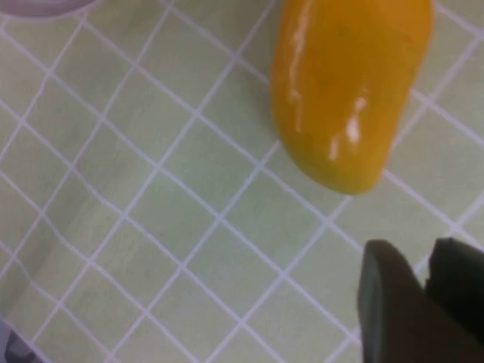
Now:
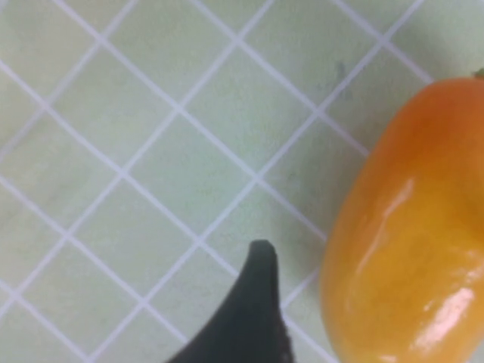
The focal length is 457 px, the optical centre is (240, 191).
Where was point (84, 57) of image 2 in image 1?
out of view
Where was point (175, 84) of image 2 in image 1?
out of view
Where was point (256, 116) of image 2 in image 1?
out of view
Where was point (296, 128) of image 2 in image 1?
out of view
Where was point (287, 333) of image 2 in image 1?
on the gripper
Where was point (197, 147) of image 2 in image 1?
out of view
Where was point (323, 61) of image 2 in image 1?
out of view
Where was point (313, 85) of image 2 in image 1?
out of view
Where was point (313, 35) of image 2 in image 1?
out of view
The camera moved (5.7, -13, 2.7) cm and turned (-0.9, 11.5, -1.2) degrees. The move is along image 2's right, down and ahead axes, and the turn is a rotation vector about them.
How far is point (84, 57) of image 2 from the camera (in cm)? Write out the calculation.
In image 1: out of view, so can't triangulate
Estimated depth: about 22.5 cm
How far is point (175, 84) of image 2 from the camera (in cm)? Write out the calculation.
In image 1: out of view, so can't triangulate
Estimated depth: about 22.0 cm
